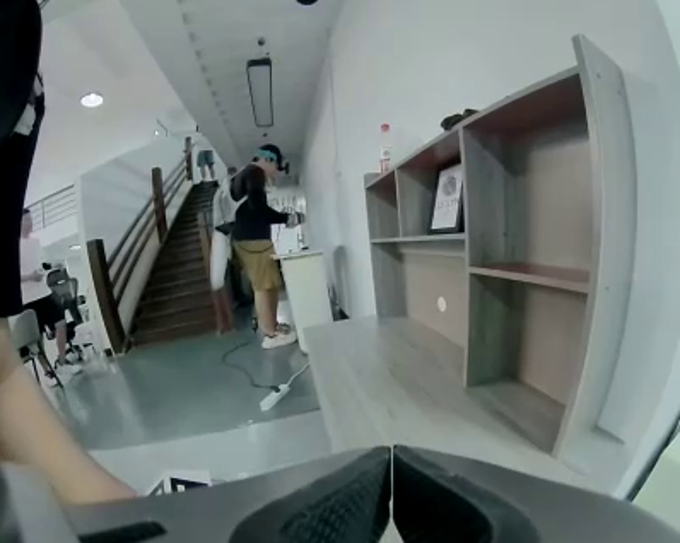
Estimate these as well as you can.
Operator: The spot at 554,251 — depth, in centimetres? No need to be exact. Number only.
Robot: 38
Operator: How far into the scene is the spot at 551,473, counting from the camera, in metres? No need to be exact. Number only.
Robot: 0.22
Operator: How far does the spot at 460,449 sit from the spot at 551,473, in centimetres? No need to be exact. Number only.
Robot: 15
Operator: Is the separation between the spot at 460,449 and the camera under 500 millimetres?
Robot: yes
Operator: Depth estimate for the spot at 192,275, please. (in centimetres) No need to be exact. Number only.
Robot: 359
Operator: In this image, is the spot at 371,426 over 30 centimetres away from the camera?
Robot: yes
